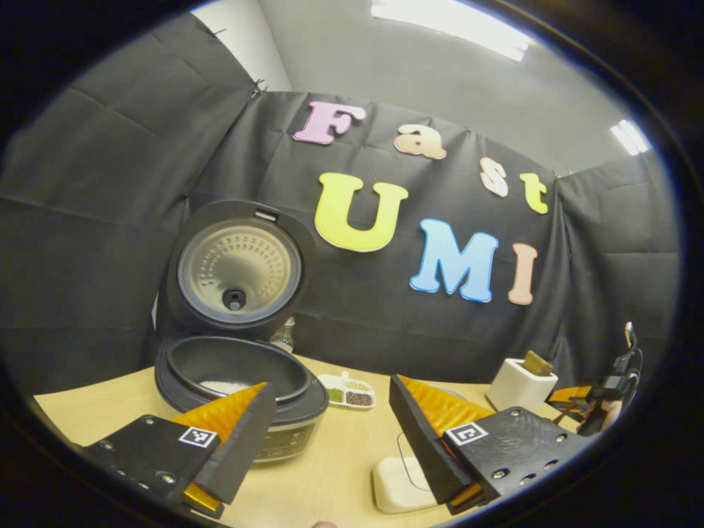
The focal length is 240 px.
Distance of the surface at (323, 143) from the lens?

962 mm.

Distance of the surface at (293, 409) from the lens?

225 mm.

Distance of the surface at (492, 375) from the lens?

878 mm.

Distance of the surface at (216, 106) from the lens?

771 mm.

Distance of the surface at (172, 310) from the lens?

310 mm.

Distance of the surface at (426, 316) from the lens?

882 mm.

